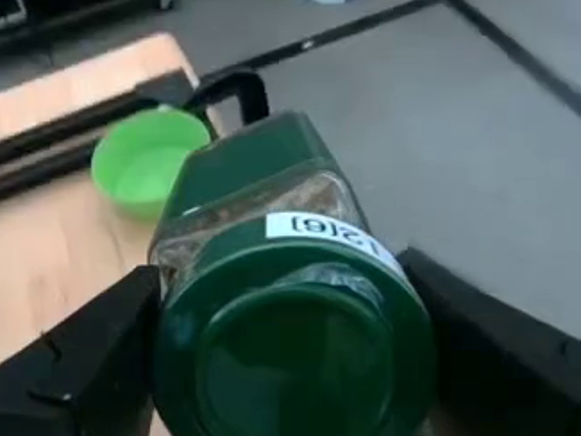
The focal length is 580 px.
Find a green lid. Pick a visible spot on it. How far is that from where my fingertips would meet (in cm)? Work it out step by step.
Where the fingertips would meet: at (280, 287), depth ≈ 10.9 cm
Green lid: at (295, 372), depth ≈ 8.5 cm
Forward = object depth − fingertip depth = 8.5 − 10.9 = -2.4 cm
Right of the fingertips ≈ 0.0 cm
Down from the fingertips ≈ 0.8 cm
Total distance = √(forward² + right² + down²) = √((-2.4)² + 0.0² + 0.8²) = 2.5 cm
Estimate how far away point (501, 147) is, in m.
1.612
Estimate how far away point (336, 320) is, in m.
0.082
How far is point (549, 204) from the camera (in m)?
1.470
